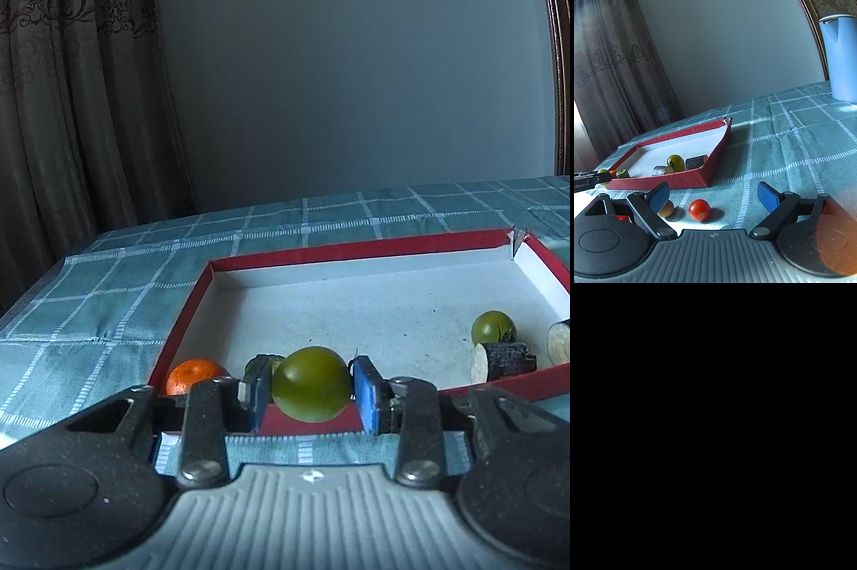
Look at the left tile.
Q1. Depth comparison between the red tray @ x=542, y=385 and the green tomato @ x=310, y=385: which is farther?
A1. The more distant is the red tray.

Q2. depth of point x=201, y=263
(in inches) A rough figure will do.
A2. Around 18 in.

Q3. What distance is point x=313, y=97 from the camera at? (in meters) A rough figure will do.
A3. It's 1.04 m away.

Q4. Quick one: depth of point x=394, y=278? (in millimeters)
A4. 340 mm, roughly.

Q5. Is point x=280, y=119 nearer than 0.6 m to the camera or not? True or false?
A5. False.

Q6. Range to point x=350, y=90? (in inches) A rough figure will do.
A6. Roughly 39 in from the viewpoint.

